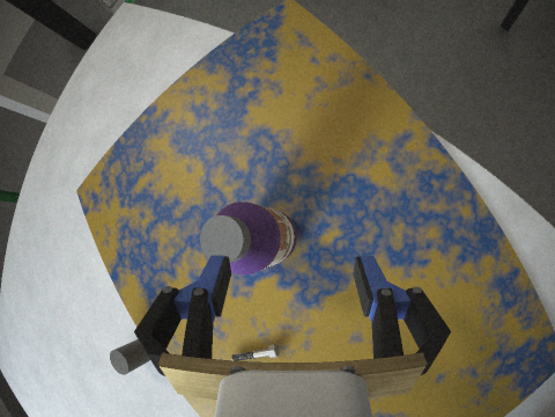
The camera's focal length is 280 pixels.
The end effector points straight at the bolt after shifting 38 millimetres left and 157 millimetres down.
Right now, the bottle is 44 millimetres from the gripper tips.
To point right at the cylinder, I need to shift 196 millimetres left and 177 millimetres down.
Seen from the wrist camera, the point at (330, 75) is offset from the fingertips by 41 millimetres right.
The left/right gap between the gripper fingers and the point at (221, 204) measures 75 millimetres left.
